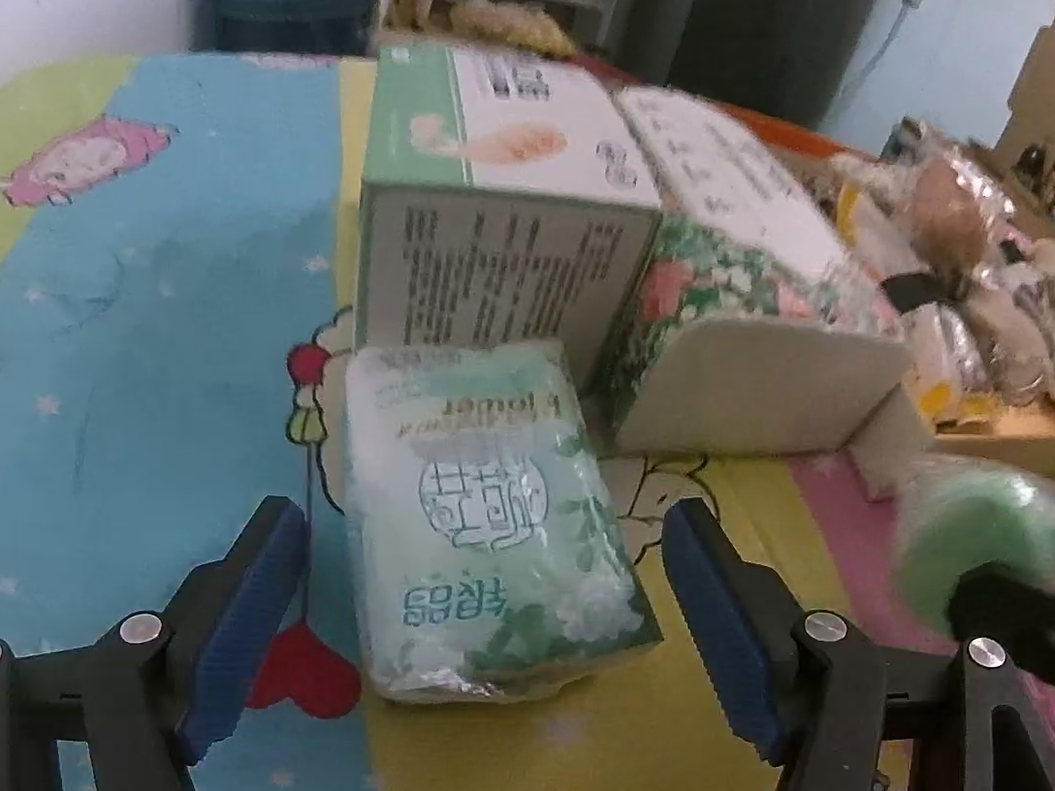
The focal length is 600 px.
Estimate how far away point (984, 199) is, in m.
0.199
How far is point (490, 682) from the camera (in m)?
0.093
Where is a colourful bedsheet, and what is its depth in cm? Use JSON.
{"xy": [82, 342], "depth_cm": 14.8}
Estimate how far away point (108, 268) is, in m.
0.170
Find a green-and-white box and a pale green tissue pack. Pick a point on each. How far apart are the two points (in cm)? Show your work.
Green-and-white box: at (508, 189), depth ≈ 11.9 cm
Pale green tissue pack: at (497, 583), depth ≈ 9.9 cm
Gap in the image plane ≈ 7.3 cm
Depth gap = 11.9 - 9.9 = 2.0 cm
Total distance = √(gap in the image plane² + depth gap²) = √(7.3² + 2.0²) = 7.6 cm
